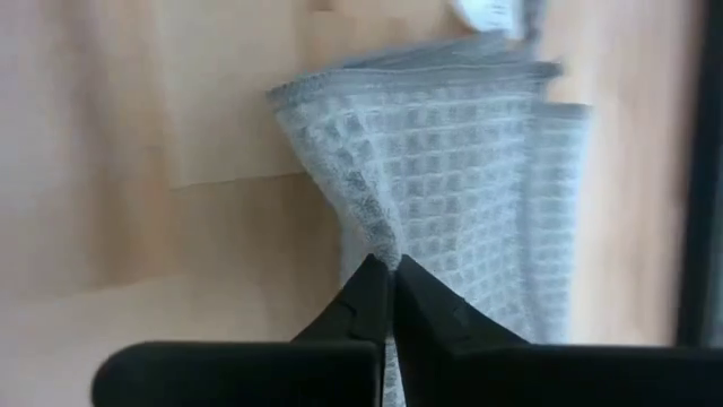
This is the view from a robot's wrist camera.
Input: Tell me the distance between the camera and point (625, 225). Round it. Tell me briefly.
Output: 9in or so.
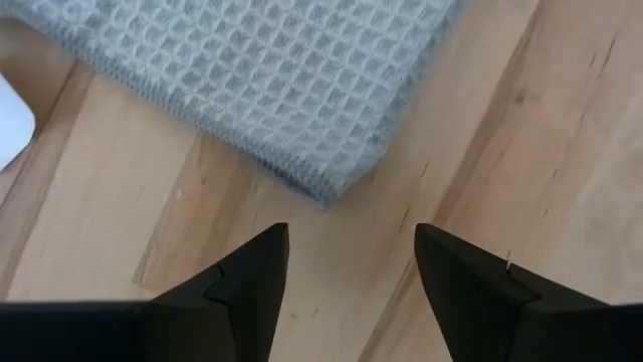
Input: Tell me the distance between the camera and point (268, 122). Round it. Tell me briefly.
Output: 4in or so.
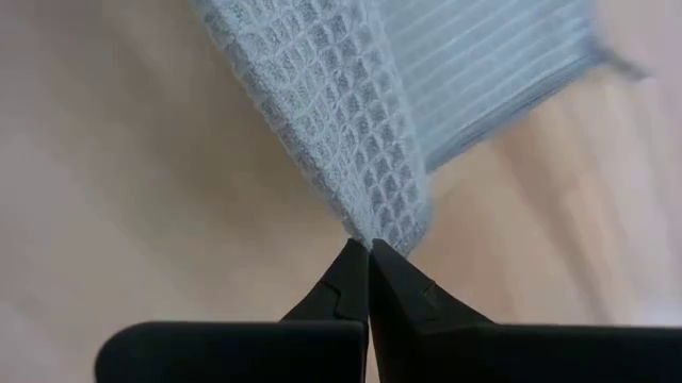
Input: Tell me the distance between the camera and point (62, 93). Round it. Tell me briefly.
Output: 5in or so.
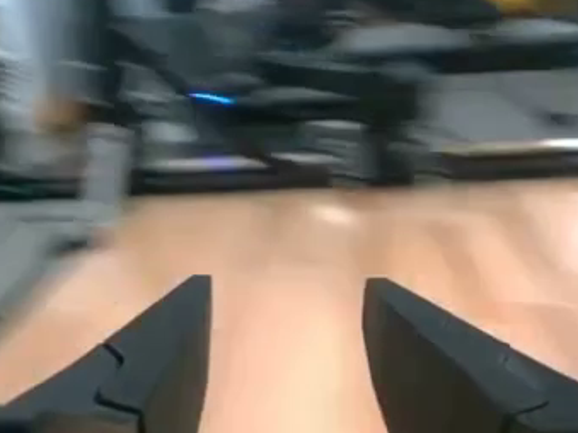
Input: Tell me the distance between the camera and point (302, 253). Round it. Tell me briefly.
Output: 23in or so.
